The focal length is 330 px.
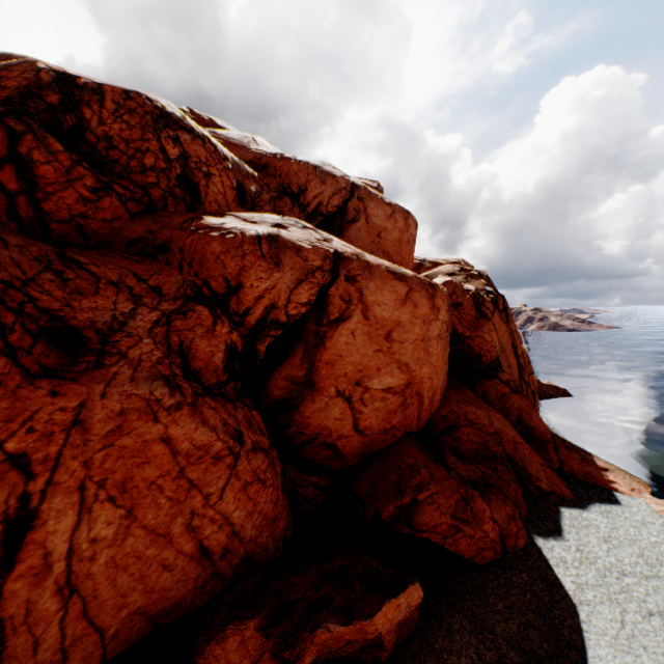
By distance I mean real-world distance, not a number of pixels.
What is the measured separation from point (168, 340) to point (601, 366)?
7115 centimetres

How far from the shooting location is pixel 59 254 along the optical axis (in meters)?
10.3

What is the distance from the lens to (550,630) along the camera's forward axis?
1068 cm

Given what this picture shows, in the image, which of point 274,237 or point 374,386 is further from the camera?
point 374,386

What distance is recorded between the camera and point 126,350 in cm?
1058

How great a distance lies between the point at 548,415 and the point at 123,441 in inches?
1536

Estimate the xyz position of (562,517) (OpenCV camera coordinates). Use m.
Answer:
(10.86, 8.72, 15.62)

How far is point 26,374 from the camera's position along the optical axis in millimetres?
8516

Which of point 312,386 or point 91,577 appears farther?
point 312,386

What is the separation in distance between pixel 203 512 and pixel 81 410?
4751mm

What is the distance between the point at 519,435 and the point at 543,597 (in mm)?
9763

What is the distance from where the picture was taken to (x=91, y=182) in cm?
1388

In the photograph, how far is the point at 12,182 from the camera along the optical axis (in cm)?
1281

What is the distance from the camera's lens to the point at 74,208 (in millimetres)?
13641

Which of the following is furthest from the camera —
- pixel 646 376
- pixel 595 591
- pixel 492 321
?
pixel 646 376

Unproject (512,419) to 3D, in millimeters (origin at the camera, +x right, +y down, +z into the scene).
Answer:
(12174, 5929, 22453)

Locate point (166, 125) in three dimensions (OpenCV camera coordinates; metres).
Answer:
(-8.19, -10.25, 16.44)

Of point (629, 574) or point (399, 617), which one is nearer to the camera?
point (399, 617)

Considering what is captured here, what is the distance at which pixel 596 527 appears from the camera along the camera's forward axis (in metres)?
15.5

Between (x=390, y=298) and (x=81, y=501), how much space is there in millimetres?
14893

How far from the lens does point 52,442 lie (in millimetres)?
8484

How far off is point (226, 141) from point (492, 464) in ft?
99.7

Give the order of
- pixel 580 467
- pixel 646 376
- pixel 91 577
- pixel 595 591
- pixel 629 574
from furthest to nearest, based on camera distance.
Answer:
pixel 646 376, pixel 580 467, pixel 629 574, pixel 595 591, pixel 91 577
